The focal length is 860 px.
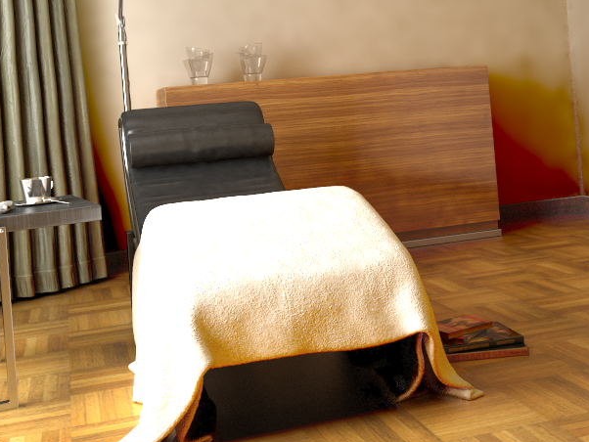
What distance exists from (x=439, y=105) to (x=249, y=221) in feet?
7.61

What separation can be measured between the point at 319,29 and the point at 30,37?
1547 millimetres

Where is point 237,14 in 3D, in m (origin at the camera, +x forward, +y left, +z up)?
(4.50, 0.31, 1.09)

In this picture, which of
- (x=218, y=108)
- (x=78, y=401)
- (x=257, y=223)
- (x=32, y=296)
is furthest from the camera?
(x=32, y=296)

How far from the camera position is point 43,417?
2375 millimetres

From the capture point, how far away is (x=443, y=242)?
446 centimetres

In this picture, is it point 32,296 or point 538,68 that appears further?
point 538,68

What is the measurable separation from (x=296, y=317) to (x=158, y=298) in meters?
0.40

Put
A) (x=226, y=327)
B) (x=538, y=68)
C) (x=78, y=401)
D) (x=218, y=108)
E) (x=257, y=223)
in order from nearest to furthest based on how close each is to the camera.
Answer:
(x=226, y=327)
(x=257, y=223)
(x=78, y=401)
(x=218, y=108)
(x=538, y=68)

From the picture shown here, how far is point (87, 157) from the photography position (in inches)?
163

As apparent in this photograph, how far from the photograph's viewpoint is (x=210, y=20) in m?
4.46

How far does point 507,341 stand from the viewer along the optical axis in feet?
8.37

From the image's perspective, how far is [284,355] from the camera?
6.70 ft

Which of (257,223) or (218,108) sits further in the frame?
(218,108)

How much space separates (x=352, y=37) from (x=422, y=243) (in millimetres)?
1190

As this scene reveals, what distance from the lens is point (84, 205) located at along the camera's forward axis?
2.54 metres

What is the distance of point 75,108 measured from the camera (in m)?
4.11

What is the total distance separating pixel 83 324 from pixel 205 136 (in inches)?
33.2

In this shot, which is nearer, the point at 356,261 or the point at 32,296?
the point at 356,261

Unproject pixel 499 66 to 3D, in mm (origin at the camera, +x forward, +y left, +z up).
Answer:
(4918, -1190, 887)

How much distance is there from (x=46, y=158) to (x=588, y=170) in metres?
3.06

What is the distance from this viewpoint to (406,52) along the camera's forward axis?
4762 mm

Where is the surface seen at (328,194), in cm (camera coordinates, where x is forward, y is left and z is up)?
(246, -10, 8)
